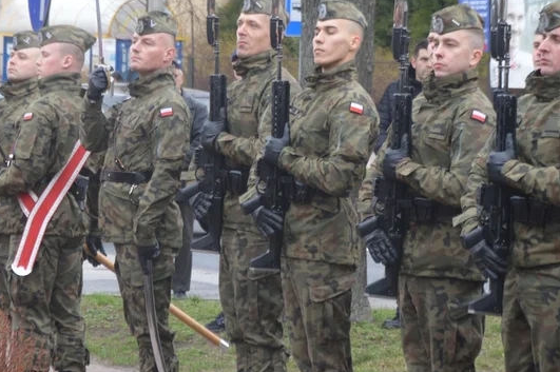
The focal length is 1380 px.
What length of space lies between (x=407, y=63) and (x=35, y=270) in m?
2.55

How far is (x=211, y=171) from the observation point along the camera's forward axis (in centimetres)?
795

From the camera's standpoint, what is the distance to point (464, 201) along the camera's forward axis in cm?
647

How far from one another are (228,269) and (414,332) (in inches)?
49.1

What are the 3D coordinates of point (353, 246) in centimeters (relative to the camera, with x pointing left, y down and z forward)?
(-37, 30, 702)

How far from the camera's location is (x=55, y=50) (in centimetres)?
865

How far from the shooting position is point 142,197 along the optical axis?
25.1ft

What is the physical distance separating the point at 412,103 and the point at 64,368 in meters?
2.74

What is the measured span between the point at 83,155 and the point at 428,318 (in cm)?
261

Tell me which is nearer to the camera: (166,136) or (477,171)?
(477,171)

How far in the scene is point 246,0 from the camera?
8.10 metres

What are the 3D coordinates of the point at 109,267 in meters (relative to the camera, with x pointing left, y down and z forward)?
(1.18, 0.56, 9.53)

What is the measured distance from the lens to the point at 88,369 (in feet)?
34.6

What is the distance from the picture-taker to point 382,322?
1210 centimetres

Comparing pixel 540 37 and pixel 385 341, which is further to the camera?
pixel 385 341

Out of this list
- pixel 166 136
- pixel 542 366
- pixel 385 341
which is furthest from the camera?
pixel 385 341

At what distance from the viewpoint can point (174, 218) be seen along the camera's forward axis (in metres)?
7.95

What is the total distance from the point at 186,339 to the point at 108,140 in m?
3.89

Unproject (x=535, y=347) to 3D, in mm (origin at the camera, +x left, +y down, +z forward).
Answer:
(-1144, 723, 6292)

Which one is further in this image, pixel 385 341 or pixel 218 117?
pixel 385 341

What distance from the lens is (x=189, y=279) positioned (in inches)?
533

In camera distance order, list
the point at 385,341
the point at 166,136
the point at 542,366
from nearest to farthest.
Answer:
the point at 542,366 < the point at 166,136 < the point at 385,341

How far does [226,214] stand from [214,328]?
416 centimetres
